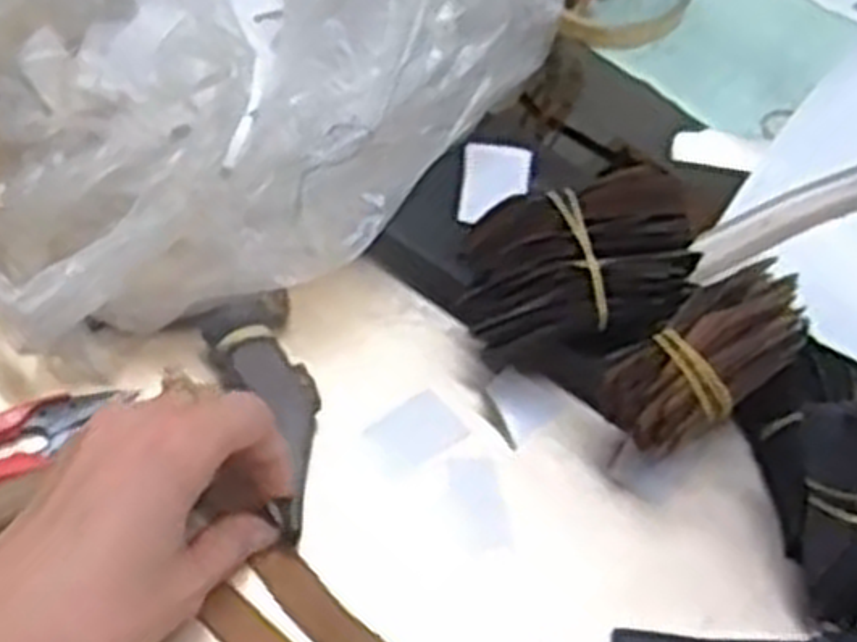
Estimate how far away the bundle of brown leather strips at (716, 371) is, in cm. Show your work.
Endpoints: (622, 433), (794, 278)
Physical size ≈ 8.3 cm
Apparent size = √((794 - 622)² + (433 - 278)²) = 232 px
Focal length ≈ 1300 px
Distance from the camera = focal length × physical size / apparent size = 1300 × 8.3 / 232 = 46.5 cm
